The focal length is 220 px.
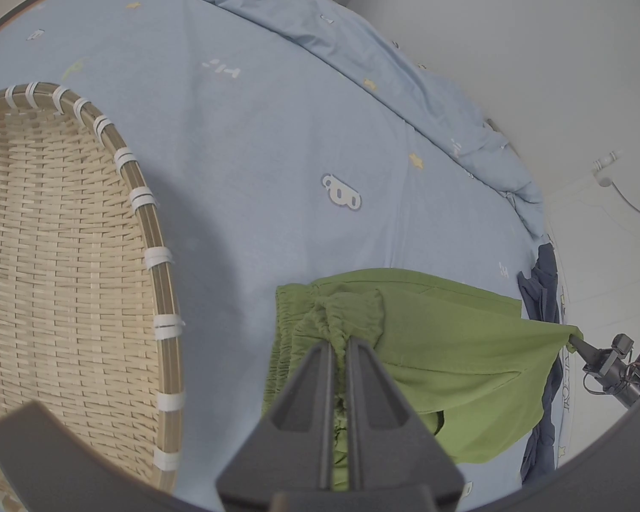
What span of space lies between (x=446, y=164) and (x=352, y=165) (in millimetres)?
272

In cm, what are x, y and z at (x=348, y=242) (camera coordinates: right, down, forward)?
(2.8, -1.3, 21.7)

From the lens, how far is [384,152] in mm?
295

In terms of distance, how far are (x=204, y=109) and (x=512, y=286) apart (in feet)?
2.049

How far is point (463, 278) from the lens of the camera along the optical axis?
0.296 m

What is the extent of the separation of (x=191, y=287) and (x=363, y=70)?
0.456 meters

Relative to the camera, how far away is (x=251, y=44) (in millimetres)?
245

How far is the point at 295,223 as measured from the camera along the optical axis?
19.7 centimetres

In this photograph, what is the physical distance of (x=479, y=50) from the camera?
27.62 inches

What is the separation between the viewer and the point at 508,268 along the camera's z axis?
1.310 ft

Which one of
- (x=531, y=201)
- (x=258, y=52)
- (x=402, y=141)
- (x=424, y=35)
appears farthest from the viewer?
(x=424, y=35)

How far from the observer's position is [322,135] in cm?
24.7

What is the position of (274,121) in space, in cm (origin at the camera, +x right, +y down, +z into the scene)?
(-5.4, -15.0, 22.0)

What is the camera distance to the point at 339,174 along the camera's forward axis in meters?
0.239

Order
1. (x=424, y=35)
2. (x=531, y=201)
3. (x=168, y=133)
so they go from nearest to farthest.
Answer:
1. (x=168, y=133)
2. (x=531, y=201)
3. (x=424, y=35)

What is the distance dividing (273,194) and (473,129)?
0.557 m

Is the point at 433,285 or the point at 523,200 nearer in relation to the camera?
the point at 433,285

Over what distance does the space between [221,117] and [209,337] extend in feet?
0.670

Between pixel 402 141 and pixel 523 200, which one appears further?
pixel 523 200

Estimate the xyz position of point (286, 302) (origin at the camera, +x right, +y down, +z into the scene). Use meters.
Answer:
(-0.025, 0.035, 0.163)

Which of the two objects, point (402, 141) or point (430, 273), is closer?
point (430, 273)

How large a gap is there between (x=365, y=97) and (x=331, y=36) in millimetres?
155

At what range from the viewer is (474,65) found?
78.9 cm
